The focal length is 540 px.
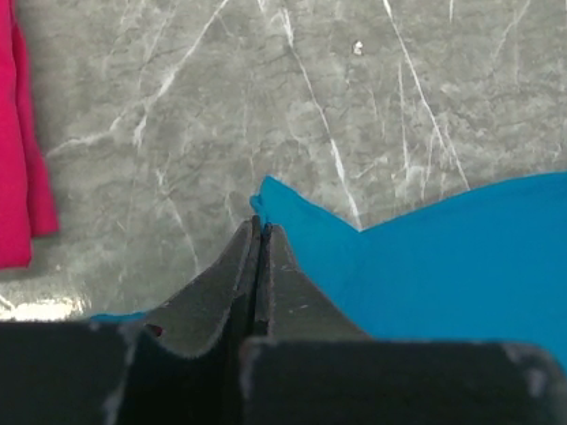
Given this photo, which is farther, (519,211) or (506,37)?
(506,37)

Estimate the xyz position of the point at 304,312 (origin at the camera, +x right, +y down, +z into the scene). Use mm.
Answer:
(3, 16, 87)

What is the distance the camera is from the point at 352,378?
1.29 inches

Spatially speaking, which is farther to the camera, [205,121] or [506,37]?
[506,37]

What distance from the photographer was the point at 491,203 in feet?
1.42

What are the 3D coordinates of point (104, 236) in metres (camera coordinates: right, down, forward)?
(-0.109, 0.014, 0.327)

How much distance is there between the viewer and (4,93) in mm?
259

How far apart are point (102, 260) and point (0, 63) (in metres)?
0.12

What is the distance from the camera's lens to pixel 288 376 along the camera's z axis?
3.3 centimetres

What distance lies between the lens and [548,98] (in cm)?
48.9

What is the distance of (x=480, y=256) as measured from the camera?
1.372 ft

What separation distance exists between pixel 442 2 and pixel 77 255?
1.224 feet

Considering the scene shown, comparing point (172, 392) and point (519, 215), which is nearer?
point (172, 392)

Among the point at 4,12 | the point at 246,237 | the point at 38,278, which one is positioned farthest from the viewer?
the point at 38,278

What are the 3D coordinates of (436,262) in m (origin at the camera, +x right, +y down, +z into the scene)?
(0.115, 0.037, 0.403)

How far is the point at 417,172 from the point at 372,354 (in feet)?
1.31

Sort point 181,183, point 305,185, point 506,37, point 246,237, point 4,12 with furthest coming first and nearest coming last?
1. point 506,37
2. point 305,185
3. point 181,183
4. point 4,12
5. point 246,237

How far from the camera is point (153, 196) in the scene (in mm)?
342

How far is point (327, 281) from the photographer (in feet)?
1.24

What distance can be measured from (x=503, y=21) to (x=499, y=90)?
77mm

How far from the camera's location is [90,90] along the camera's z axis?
0.34m

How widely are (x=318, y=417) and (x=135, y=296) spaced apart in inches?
12.24

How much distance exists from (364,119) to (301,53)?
2.76 inches
